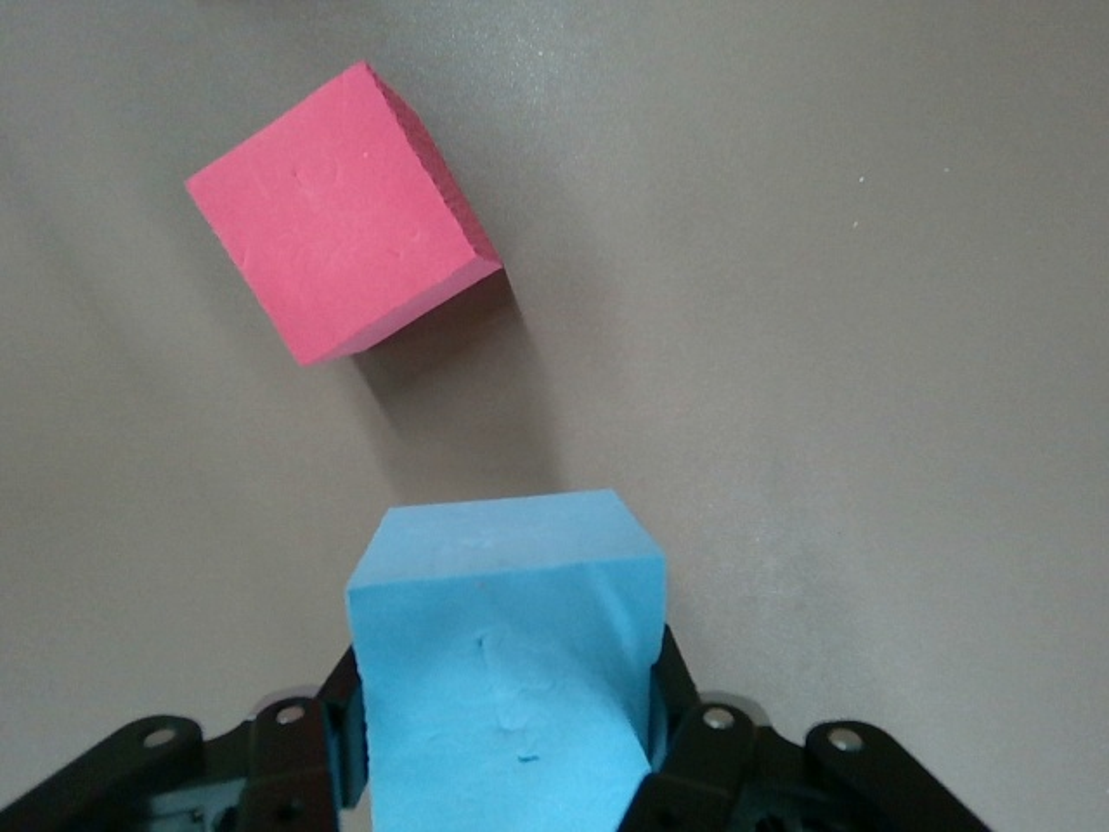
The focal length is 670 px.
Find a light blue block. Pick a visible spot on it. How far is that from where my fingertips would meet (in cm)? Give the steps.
Where the fingertips would meet: pixel (517, 677), depth ≈ 16.4 cm
Light blue block: pixel (506, 616), depth ≈ 12.4 cm
Forward = object depth − fingertip depth = 12.4 − 16.4 = -4.0 cm
Right of the fingertips ≈ 0.0 cm
Down from the fingertips ≈ -2.6 cm
Total distance = √(forward² + right² + down²) = √((-4.0)² + 0.0² + (-2.6)²) = 4.8 cm
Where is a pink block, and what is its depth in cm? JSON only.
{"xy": [340, 212], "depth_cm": 18.6}
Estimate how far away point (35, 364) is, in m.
0.259
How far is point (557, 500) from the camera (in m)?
0.188
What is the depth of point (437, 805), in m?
0.128
